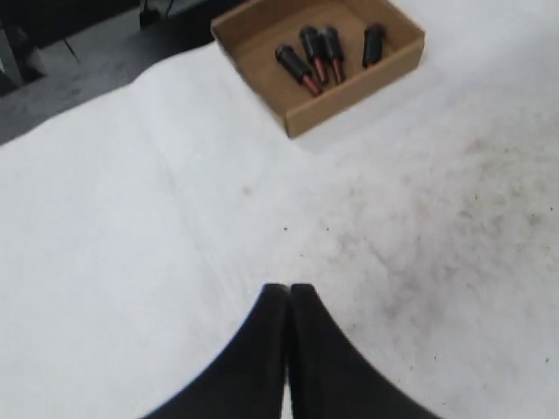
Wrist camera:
Query: the depth at the box at pixel <348, 101>? Reply in plain English.
Result: 41.1 centimeters or so.
Query: depth of point <390, 270>
Reply in plain English.
Result: Roughly 34.3 centimeters.
Query: quick q: point <424, 323> under 60 centimeters from the cam? (Y/N)
Result: Y
Query: Is point <317, 349> or is point <245, 187> the farther one from the camera? Reply in plain English.
Result: Point <245, 187> is further.
Query: Which is closer to where the photo was taken from, point <339, 44> or point <400, 368>? Reply in plain English.
Result: The nearer one is point <400, 368>.
Query: Distance of point <400, 368> relative to the box at pixel <348, 101>? Reply in plain English.
Result: That's roughly 23.6 centimeters.
